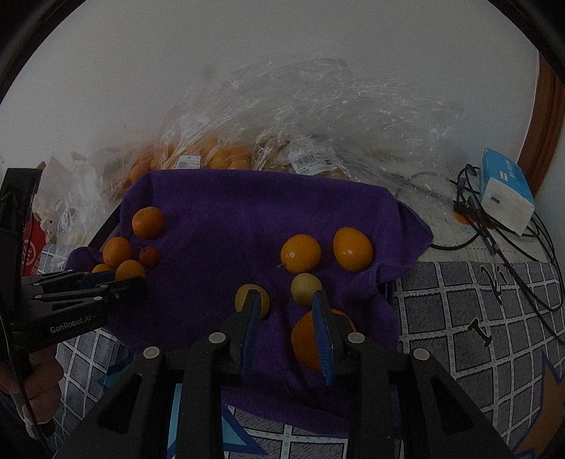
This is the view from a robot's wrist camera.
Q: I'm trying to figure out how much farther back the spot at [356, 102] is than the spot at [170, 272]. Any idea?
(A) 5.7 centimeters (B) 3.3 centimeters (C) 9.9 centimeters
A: B
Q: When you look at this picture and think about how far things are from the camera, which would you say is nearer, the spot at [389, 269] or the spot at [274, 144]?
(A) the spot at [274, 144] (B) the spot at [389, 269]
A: B
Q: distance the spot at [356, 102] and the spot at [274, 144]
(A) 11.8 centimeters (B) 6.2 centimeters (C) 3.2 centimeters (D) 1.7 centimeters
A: A
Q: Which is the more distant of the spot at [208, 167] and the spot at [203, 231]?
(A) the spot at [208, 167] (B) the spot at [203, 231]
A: A
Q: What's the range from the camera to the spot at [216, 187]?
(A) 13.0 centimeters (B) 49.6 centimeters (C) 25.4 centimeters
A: C
